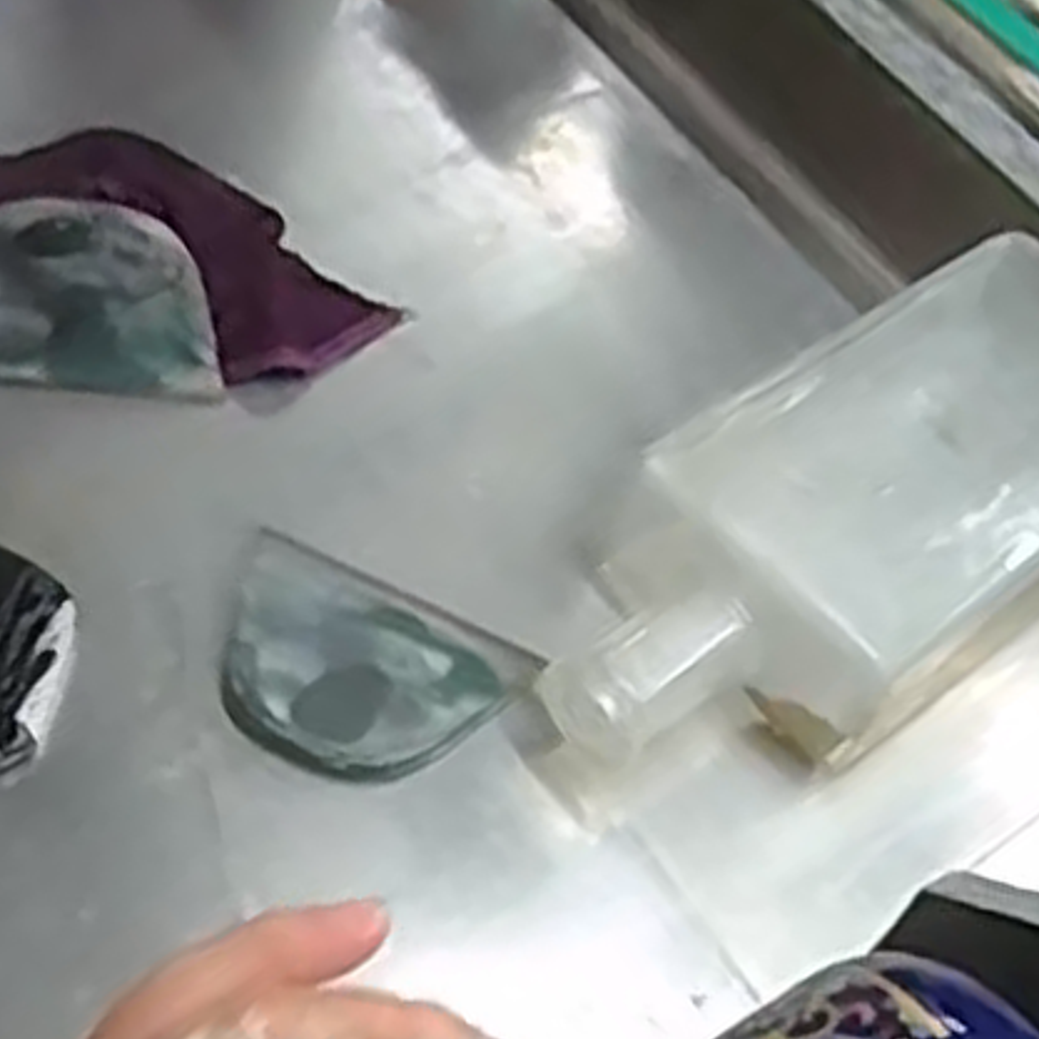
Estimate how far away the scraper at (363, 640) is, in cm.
44.8
